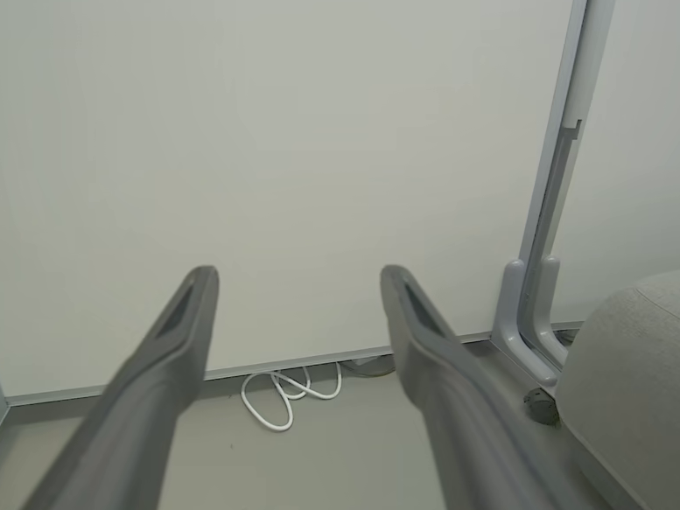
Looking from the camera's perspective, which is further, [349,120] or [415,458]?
[415,458]

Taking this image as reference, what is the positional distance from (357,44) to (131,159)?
358 millimetres

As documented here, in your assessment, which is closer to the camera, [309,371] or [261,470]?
[261,470]

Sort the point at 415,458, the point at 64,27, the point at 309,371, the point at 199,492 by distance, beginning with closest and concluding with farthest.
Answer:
the point at 64,27 < the point at 199,492 < the point at 415,458 < the point at 309,371

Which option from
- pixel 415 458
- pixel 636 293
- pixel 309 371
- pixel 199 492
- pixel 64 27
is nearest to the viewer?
pixel 64 27

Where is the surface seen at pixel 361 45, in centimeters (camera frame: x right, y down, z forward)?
(3.1, -29.9, 60.3)

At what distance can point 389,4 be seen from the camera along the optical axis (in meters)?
0.590

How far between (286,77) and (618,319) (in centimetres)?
54.4

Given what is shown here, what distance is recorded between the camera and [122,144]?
0.570m

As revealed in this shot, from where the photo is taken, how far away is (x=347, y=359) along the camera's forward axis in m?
0.832

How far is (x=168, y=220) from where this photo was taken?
2.069ft

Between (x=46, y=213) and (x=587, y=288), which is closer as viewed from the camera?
(x=46, y=213)

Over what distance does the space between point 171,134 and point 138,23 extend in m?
0.143

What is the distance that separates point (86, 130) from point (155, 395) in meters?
0.603

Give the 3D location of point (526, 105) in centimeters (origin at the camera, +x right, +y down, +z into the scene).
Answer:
(30.6, -24.6, 71.3)

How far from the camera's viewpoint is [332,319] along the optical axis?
786 millimetres

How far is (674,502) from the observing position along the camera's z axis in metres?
0.473

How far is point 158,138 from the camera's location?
579mm

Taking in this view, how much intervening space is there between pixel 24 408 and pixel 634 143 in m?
1.229

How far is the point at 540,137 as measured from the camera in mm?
746

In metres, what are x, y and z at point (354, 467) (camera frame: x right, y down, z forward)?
(0.023, 0.341, 0.690)

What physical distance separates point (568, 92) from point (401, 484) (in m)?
0.696

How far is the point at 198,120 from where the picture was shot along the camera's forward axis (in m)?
0.584
